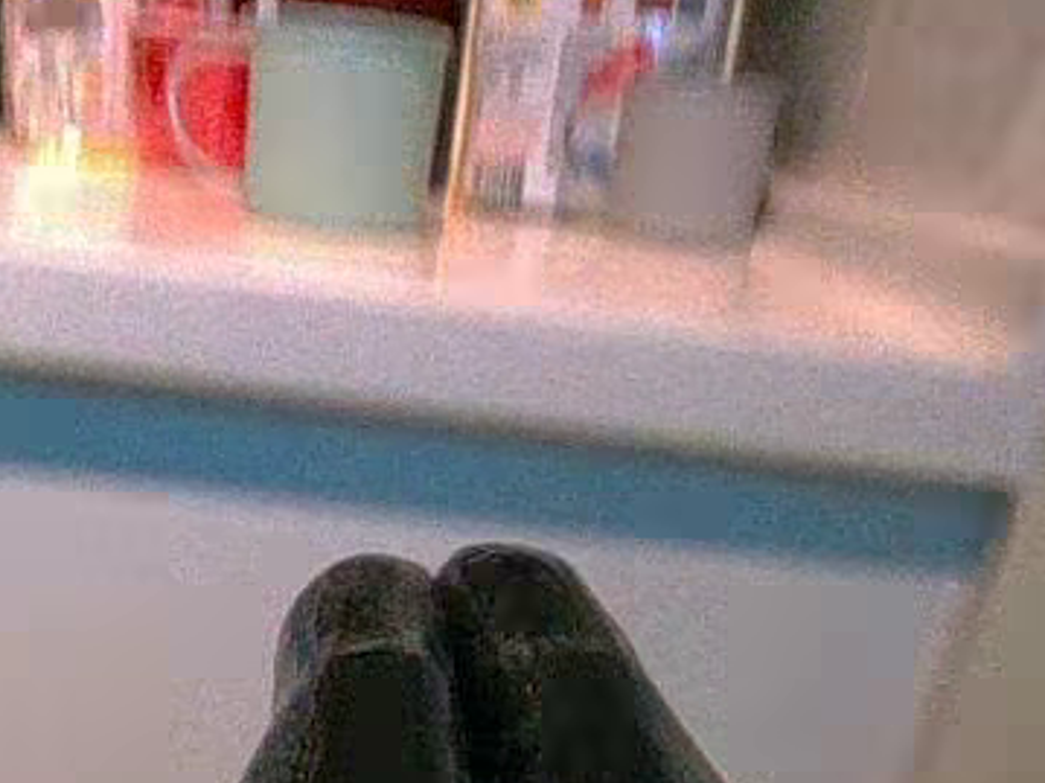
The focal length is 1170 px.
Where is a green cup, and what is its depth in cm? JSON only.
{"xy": [318, 167], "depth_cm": 49.0}
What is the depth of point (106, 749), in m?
0.440
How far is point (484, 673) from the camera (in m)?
0.078
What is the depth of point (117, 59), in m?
0.770
